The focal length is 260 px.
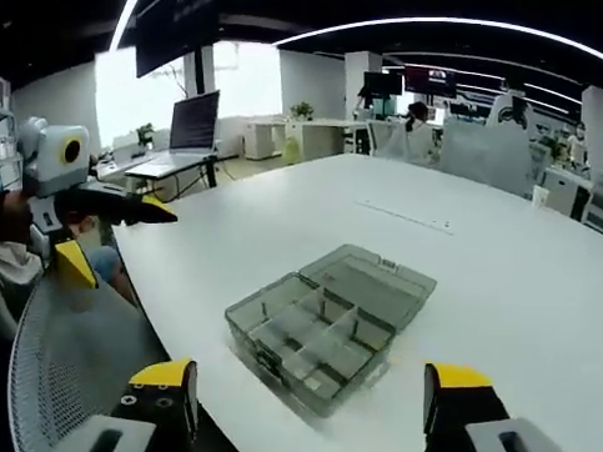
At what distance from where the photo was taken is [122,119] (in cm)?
339.1

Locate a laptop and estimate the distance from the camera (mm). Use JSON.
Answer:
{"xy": [195, 125], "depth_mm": 949}

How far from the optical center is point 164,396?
71 mm

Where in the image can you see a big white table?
[531,282]

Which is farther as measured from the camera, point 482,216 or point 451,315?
point 482,216

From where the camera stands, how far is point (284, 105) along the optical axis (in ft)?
17.808

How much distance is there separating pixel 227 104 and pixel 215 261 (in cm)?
500.1

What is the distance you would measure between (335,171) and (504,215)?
0.657 meters

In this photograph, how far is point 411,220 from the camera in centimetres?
60.8

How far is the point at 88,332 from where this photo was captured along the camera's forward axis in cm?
19.6

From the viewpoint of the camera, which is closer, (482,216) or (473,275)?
(473,275)

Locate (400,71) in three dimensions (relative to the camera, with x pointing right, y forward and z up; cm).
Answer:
(249.8, 561.6, 401.7)

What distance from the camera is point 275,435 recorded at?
18.8 cm

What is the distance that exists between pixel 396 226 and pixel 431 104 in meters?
3.162

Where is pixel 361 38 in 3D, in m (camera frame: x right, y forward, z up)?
(1.281, 4.578, 4.129)

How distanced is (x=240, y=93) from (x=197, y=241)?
508.7 centimetres

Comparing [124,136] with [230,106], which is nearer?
[124,136]

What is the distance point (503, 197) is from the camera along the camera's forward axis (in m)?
0.806

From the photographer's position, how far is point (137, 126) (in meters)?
3.605
